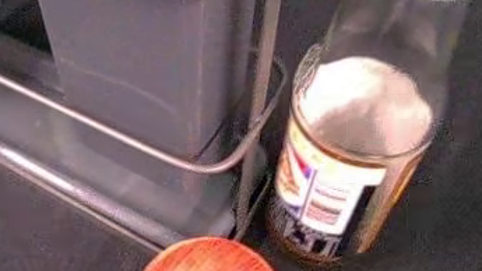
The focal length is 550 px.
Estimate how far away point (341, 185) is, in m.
0.182
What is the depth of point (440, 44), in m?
0.145
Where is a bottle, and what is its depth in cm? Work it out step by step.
Position in the image: (369, 88)
Edges: (336, 14), (448, 60)
Size in the image = √((448 - 336)² + (60 - 14)²) = 121 px
Real size ≈ 3.3 cm
Distance = focal length × real size / size in the image = 550 × 3.3 / 121 = 15.0 cm
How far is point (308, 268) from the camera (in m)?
0.240
